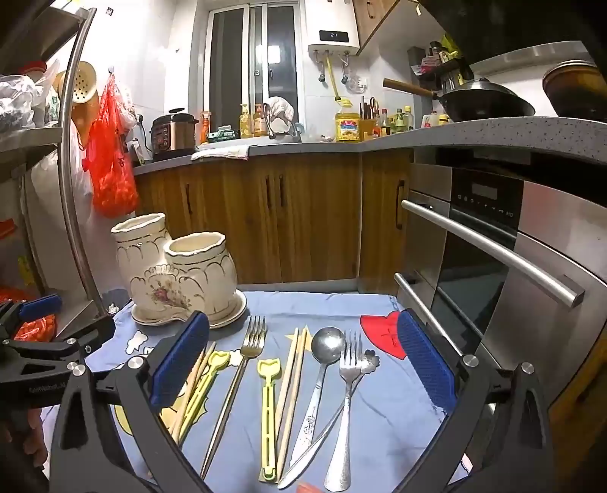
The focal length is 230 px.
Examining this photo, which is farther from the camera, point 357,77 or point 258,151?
point 357,77

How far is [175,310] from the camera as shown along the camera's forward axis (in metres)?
0.281

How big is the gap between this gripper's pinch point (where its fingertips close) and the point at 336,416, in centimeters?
12.5

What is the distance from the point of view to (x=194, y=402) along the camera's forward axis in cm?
17.6

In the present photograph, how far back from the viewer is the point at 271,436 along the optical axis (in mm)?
144

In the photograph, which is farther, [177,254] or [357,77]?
[357,77]

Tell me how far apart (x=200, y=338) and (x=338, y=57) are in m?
1.827

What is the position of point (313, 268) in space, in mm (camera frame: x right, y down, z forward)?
(66, 101, 1218)

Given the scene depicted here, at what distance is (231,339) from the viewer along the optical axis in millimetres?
275

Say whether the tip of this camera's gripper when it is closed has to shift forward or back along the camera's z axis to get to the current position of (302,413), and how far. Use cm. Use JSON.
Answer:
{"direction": "forward", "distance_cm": 4.6}

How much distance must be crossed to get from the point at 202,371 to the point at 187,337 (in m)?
0.179

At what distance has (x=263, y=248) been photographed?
3.818 feet

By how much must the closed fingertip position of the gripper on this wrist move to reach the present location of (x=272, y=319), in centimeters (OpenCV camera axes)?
(-3.9, 6.0, 17.8)

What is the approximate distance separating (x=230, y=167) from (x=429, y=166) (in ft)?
2.786

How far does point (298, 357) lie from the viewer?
0.245m

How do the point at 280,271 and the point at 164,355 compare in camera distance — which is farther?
the point at 280,271

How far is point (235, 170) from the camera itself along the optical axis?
101.5cm

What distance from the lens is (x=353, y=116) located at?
126.6cm

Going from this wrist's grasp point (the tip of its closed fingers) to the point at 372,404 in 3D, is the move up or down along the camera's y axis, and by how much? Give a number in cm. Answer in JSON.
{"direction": "down", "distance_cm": 10.9}

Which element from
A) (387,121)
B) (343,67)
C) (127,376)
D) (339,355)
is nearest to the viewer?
(127,376)

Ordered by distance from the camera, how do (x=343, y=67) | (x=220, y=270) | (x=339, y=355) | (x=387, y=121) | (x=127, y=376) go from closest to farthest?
(x=127, y=376)
(x=339, y=355)
(x=220, y=270)
(x=387, y=121)
(x=343, y=67)

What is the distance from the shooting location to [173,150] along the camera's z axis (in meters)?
1.051

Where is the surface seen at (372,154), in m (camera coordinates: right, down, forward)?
(0.293, -0.382, 0.864)

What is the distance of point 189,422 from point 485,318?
0.463 metres

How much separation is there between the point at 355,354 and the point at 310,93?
5.414ft

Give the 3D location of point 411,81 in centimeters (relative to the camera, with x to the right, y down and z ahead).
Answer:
(72.7, -109.3, 110.5)

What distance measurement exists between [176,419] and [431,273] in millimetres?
572
